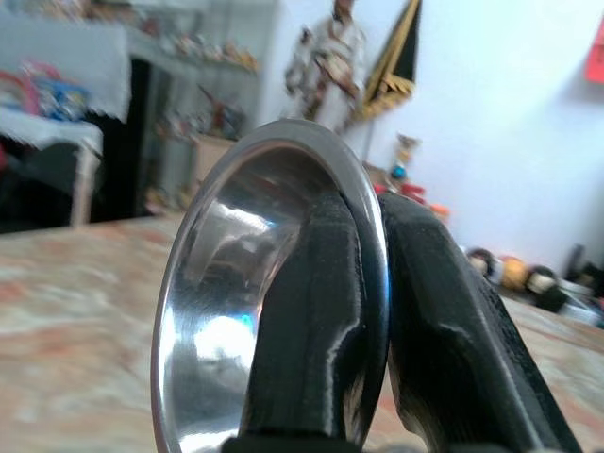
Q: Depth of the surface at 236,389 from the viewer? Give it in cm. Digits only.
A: 14.9
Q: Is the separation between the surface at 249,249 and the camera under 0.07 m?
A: No
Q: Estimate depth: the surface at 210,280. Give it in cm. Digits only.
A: 16.0
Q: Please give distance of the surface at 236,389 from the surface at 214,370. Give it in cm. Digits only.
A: 1.1
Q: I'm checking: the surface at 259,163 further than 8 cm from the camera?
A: Yes
